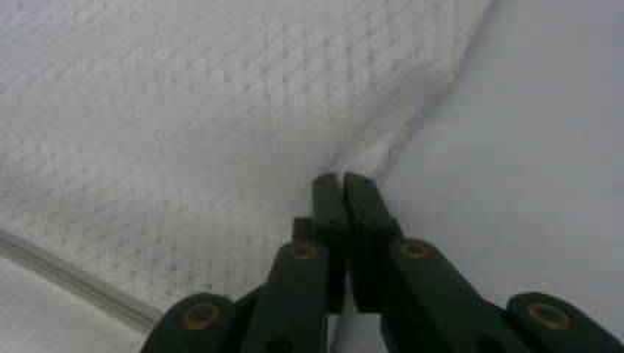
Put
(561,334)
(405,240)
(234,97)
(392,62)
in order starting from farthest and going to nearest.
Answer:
(234,97)
(392,62)
(405,240)
(561,334)

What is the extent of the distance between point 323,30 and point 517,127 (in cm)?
7.6

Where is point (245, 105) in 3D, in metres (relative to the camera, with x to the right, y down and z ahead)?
(-0.025, -0.027, 0.121)

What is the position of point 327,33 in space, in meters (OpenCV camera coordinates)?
(0.005, -0.048, 0.107)

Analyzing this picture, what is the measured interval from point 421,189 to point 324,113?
0.045 m

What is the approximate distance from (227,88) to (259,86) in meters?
0.016

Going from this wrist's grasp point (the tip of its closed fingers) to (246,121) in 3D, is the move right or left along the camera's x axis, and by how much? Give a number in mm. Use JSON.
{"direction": "left", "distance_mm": 34}

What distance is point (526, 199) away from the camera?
113 millimetres

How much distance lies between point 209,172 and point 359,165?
63mm

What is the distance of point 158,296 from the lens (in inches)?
5.38

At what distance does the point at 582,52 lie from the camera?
0.109m

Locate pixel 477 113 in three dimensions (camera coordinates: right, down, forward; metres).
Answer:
(0.059, -0.022, 0.114)

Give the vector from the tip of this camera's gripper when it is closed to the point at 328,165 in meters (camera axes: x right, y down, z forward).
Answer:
(-0.003, -0.010, 0.003)

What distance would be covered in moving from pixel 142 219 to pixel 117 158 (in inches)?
1.34

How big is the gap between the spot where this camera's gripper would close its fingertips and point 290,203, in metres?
0.020

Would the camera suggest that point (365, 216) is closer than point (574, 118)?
Yes

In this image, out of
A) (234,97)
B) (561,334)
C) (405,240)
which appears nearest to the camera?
(561,334)

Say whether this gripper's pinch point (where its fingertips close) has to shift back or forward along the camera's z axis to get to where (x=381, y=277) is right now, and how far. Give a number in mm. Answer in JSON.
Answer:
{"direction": "back", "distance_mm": 37}

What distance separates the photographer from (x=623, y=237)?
4.30 inches

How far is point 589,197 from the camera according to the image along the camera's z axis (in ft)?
0.362

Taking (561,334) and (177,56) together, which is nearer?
(561,334)

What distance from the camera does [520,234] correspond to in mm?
113

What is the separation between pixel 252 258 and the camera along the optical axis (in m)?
0.126

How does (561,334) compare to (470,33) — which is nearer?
(561,334)

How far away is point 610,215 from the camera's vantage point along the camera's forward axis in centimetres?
11.0

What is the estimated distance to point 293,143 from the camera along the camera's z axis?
116mm
